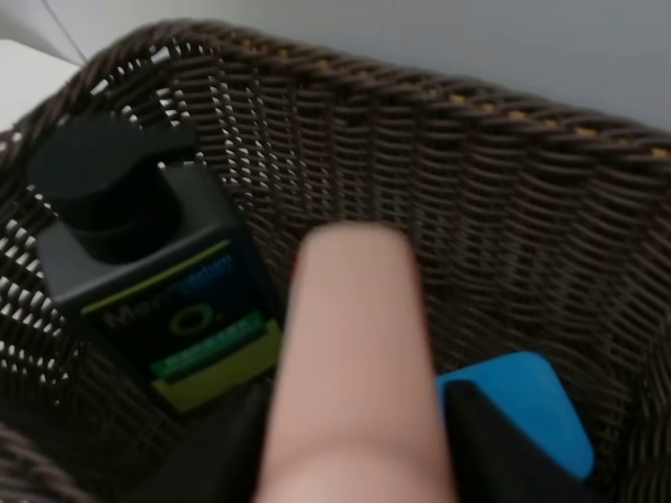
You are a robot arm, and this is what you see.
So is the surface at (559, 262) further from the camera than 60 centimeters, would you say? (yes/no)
no
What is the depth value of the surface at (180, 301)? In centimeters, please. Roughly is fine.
22 centimeters or so.
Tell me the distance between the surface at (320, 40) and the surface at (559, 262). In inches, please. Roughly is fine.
Best guess: 6 inches.
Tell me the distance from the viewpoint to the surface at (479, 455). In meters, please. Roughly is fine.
The depth is 0.09 meters.
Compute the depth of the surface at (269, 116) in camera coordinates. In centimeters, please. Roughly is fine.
30 centimeters from the camera.
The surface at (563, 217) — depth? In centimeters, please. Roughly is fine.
About 24 centimeters.
